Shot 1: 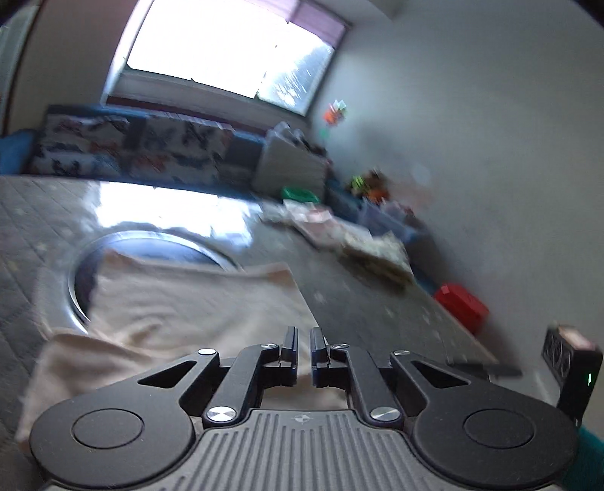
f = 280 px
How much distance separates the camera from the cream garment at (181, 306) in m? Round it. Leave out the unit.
0.3

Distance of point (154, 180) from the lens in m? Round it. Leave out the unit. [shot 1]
1.5

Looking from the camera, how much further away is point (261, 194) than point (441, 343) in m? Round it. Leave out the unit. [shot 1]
1.5

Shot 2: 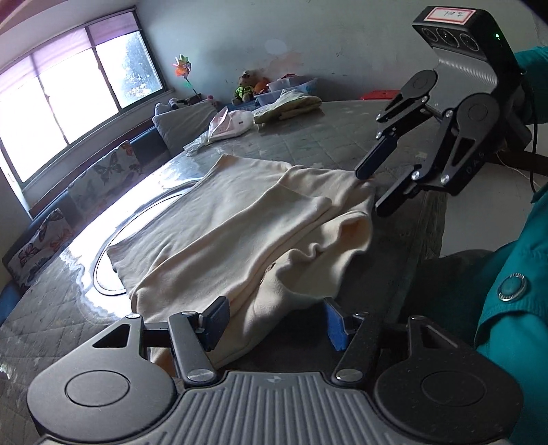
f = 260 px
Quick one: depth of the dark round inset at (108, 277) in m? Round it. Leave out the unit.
0.3

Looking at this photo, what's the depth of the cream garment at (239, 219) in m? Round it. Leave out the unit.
0.3

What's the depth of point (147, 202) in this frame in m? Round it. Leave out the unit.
0.5

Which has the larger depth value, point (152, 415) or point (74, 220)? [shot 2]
point (74, 220)

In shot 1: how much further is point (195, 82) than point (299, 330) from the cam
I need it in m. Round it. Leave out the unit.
1.7

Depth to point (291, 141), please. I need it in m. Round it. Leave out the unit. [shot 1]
2.1

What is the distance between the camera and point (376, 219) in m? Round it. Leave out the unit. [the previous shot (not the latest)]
1.8

